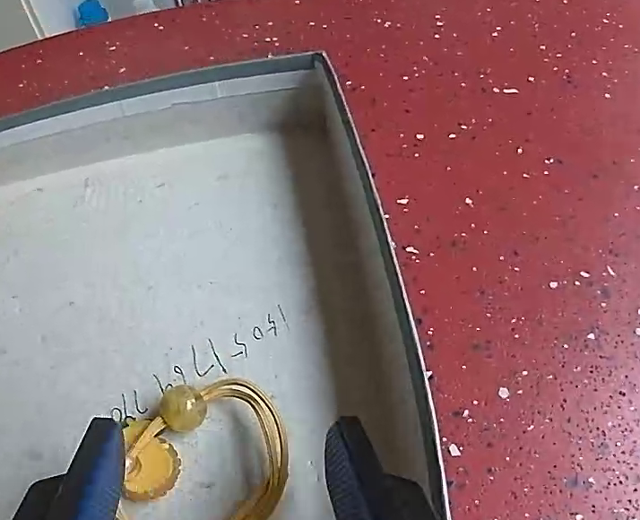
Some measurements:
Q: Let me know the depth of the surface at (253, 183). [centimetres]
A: About 21.0 centimetres.
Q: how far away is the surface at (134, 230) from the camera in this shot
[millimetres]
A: Somewhere near 200 millimetres.
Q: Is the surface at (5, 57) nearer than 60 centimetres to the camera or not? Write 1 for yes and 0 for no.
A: 1
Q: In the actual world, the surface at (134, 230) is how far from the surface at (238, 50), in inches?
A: Around 5.1 inches, point to point.
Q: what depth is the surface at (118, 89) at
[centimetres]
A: I'd say 20.4 centimetres.
